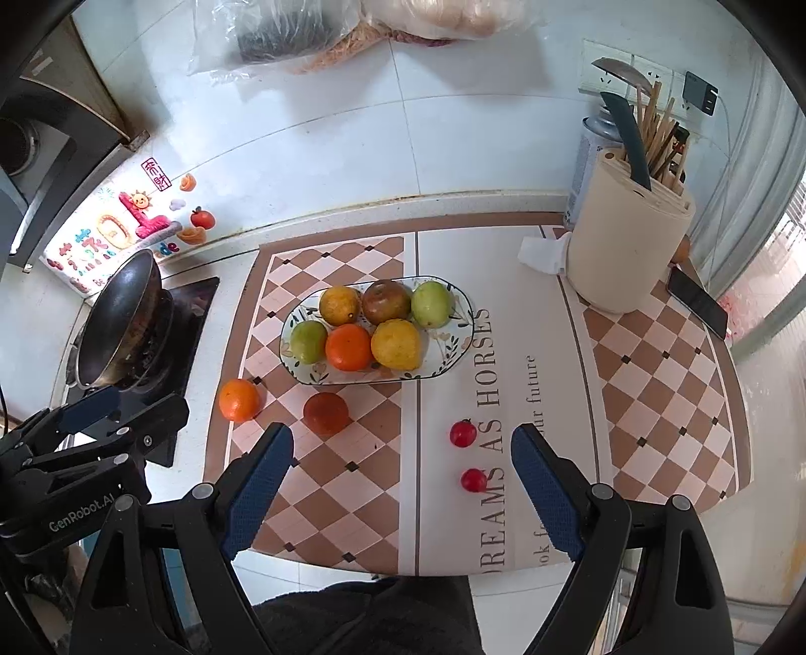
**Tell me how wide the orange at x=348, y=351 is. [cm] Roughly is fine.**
6 centimeters or so.

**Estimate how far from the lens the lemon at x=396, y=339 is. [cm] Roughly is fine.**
Depth: 37 centimeters.

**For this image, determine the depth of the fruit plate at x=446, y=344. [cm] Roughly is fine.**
Roughly 41 centimeters from the viewpoint.

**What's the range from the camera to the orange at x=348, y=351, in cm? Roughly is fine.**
I'd say 38 centimeters.

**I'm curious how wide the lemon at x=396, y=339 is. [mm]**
The lemon at x=396, y=339: about 59 millimeters.

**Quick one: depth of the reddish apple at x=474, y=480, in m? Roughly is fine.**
Looks like 0.32 meters.

